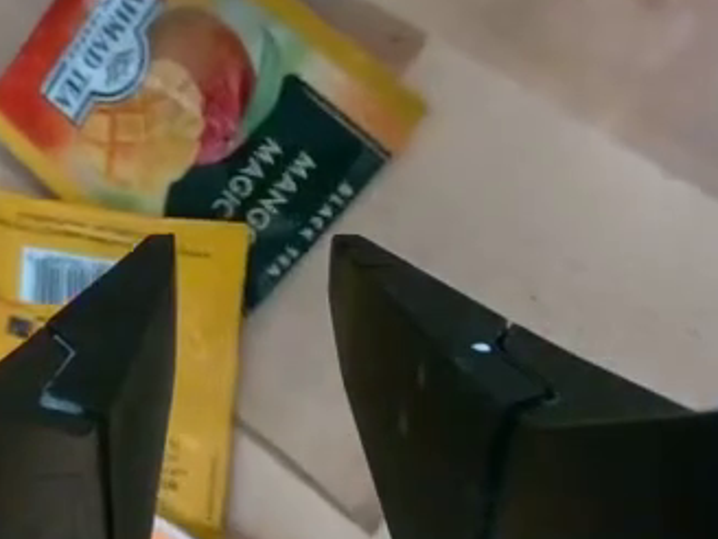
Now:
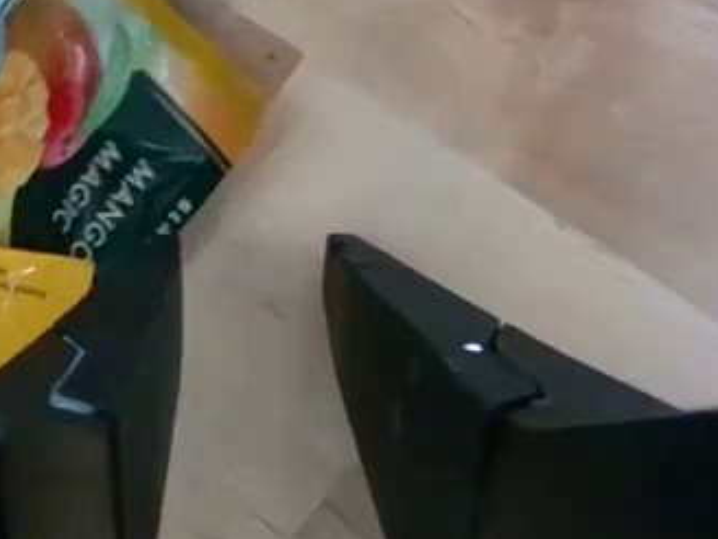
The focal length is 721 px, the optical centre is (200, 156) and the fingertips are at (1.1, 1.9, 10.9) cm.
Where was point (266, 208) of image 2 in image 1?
[422, 189]
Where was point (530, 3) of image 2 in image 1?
out of view
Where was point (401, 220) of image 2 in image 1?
[545, 193]
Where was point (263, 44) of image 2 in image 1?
[387, 28]
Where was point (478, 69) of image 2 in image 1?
[595, 43]
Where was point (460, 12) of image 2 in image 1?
out of view
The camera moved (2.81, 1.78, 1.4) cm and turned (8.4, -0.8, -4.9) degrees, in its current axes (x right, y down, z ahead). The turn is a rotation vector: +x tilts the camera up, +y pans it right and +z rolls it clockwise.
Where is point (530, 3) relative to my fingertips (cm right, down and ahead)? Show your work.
Match in image 1: out of view, so can't triangulate
Estimated depth ~ 10.7 cm
Right of the camera = (x - centre x) * depth / focal length = (530 - 200) * 10.7 / 721 = 4.9 cm
Down from the camera = (y - centre y) * depth / focal length = (3 - 156) * 10.7 / 721 = -2.3 cm
Offset = (right, down, depth) - fingertips = (4.9, -2.3, 10.7) - (1.1, 1.9, 10.9) = (3.8, -4.2, -0.2) cm
Between the fingers? no
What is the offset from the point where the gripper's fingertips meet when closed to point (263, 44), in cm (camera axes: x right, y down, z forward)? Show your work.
Match in image 1: (387, 28)
Lens distortion: small
Without the rotation = (387, 28) rotated by (-8.4, 0.8, 4.9) degrees = (401, 151)
Parallax in x = 401 - 263 = 138 px
Pixels from centre = 401 - 200 = 201 px
Depth = (focal length * move right - pixels from centre * move ahead) / parallax = (721 * 2.81 - 201 * 1.4) / 138 = (2026.01 - 281.4) / 138 = 1744.61 / 138 = 12.6 cm
Right of the camera = (x - centre x) * depth / focal length = (263 - 200) * 12.6 / 721 = 1.1 cm
Down from the camera = (y - centre y) * depth / focal length = (44 - 156) * 12.6 / 721 = -2.0 cm
Offset = (right, down, depth) - fingertips = (1.1, -2.0, 12.6) - (1.1, 1.9, 10.9) = (0.0, -3.9, 1.7) cm
Between the fingers? no
